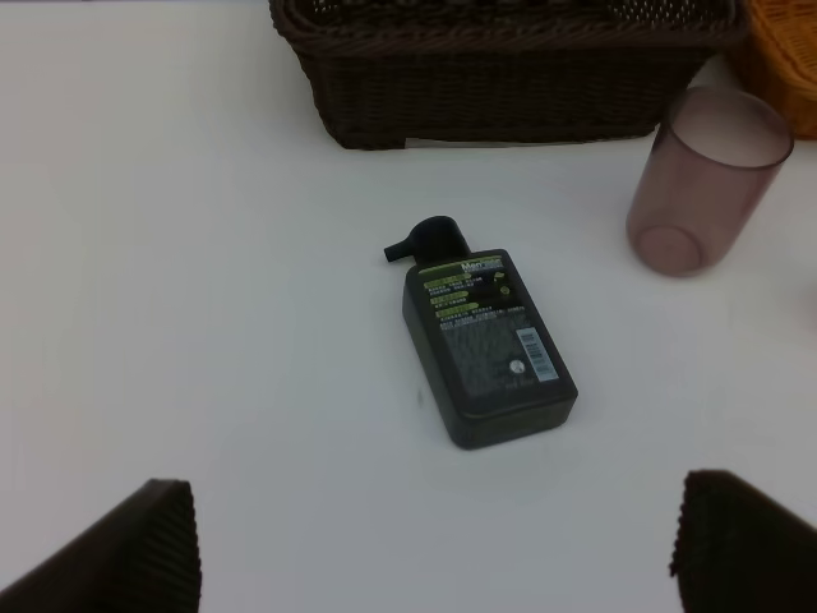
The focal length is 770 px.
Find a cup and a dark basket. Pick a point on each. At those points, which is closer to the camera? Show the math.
Cup: at (706, 180), depth ≈ 41.2 cm
Dark basket: at (511, 77), depth ≈ 48.4 cm
Compare the depths: 41.2 < 48.4
Answer: cup
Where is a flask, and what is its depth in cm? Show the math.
Pixel: (485, 341)
Edge pixels: (417, 353), (534, 306)
Size in the image = √((534 - 417)² + (353 - 306)²) = 126 px
Physical size ≈ 6.8 cm
Distance = focal length · physical size / size in the image = 770 · 6.8 / 126 = 41.6 cm
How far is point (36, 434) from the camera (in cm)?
39.1
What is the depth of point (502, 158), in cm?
54.1
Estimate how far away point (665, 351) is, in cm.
44.7
